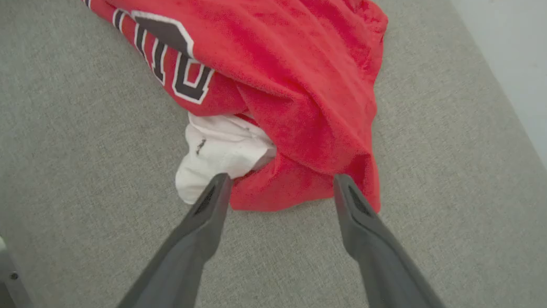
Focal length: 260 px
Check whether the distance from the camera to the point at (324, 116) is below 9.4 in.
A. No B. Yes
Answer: B
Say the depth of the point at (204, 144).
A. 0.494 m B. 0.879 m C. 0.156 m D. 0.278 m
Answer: C
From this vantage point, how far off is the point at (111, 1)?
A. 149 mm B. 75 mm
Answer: A
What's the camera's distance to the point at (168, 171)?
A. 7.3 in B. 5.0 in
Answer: A
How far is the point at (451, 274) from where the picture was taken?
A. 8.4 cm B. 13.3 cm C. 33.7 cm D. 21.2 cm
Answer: D
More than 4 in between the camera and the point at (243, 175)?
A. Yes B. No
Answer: A
